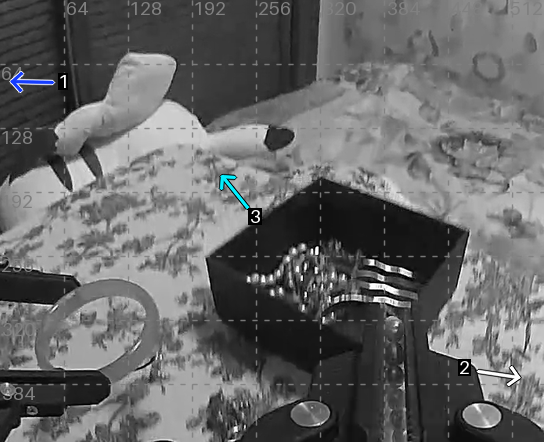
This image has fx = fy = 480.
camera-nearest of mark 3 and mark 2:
mark 2
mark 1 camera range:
84.4 centimeters
